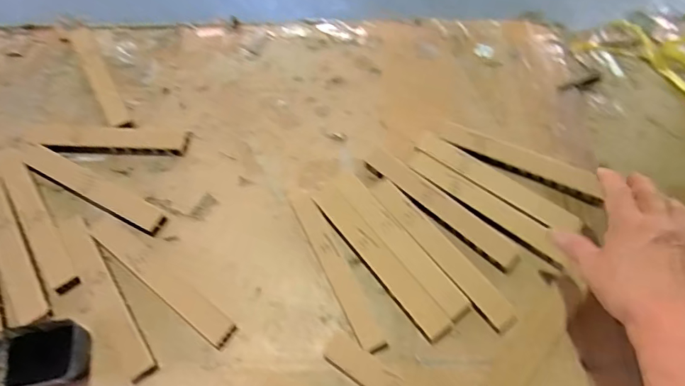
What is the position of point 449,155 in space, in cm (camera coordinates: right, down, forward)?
(12.7, -4.4, 56.2)

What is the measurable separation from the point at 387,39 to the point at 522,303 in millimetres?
398

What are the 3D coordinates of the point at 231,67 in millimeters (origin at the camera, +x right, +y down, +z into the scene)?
(-155, -175, 663)

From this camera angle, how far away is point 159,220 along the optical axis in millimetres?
546

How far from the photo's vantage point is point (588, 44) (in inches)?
27.03

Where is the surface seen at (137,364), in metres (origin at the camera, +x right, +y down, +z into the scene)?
(-0.202, 0.169, 0.470)

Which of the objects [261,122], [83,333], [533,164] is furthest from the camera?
[261,122]

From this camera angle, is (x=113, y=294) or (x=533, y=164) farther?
(x=533, y=164)

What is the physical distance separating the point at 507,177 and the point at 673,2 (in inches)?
58.57

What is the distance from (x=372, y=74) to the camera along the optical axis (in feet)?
2.109

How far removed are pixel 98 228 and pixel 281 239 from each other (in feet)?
0.686

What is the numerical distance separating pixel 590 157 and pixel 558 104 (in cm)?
8.6

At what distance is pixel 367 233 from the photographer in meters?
0.521

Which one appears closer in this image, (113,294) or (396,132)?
(113,294)

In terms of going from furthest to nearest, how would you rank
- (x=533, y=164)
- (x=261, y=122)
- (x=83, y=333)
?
(x=261, y=122) → (x=533, y=164) → (x=83, y=333)

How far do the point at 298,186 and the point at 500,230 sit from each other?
9.22 inches

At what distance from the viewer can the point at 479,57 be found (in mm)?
643

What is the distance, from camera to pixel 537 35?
664 mm

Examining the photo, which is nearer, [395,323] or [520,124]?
[395,323]

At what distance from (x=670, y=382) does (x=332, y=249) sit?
31.3 centimetres

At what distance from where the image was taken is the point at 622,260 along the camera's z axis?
37.0cm

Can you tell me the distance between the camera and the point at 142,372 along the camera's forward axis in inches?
18.28

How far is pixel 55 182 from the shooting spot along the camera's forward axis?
0.572 meters
